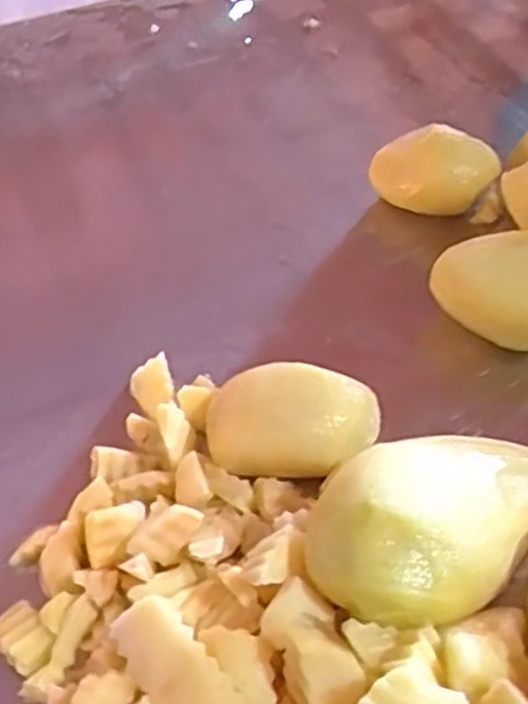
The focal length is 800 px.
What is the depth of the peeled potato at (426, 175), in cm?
49.8
